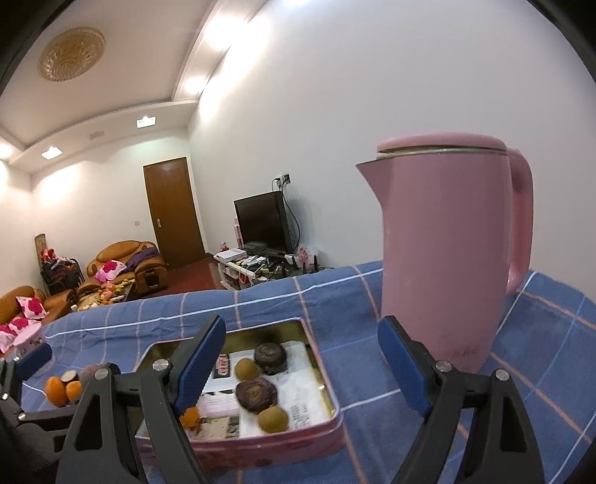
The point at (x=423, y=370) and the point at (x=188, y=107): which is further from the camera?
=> the point at (x=188, y=107)
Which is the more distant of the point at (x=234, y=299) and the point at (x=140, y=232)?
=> the point at (x=140, y=232)
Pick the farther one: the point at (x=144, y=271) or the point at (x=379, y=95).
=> the point at (x=144, y=271)
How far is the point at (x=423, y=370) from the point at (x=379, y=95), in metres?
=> ~1.16 meters
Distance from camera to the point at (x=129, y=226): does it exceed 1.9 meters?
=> yes
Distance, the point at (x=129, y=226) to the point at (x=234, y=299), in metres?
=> ~4.28 meters
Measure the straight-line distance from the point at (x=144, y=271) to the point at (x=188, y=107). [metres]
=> ~2.77 meters
